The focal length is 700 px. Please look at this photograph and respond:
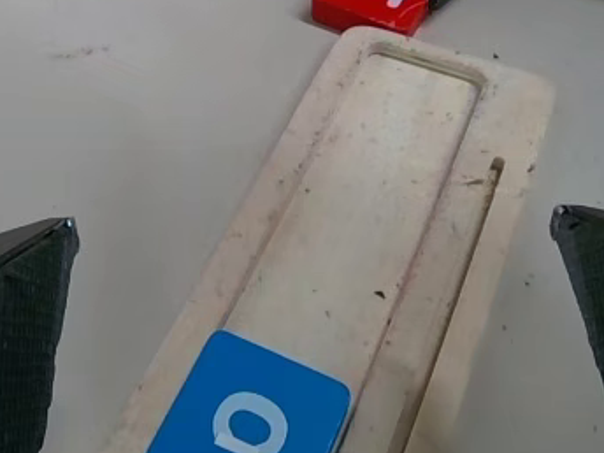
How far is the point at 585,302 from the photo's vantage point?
0.10 m

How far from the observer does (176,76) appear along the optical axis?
19.2 centimetres

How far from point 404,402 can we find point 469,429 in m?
0.01

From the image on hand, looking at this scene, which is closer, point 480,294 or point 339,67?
point 480,294

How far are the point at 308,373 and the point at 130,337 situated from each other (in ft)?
0.13

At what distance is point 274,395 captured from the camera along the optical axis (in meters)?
0.14

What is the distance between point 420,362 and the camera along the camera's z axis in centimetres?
14.9

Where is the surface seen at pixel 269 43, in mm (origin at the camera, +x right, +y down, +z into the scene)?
(-9, -53, 199)

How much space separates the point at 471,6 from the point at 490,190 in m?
0.07

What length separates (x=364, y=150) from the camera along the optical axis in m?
0.18

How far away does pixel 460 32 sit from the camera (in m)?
0.20

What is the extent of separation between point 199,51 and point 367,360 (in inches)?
4.03

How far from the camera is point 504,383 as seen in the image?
14.7cm

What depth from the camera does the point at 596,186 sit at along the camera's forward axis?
175 millimetres

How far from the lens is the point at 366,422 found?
0.14m

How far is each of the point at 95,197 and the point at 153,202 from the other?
0.048ft

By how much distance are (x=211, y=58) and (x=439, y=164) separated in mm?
71

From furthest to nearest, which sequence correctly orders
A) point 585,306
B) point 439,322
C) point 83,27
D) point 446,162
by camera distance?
point 83,27, point 446,162, point 439,322, point 585,306

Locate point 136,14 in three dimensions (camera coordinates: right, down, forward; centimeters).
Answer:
(-5.0, -6.4, 20.6)

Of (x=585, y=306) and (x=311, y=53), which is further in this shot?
(x=311, y=53)

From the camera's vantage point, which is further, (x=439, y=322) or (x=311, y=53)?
(x=311, y=53)

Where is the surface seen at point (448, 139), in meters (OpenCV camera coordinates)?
(0.038, -0.023, 0.182)

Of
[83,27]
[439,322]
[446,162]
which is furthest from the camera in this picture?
[83,27]
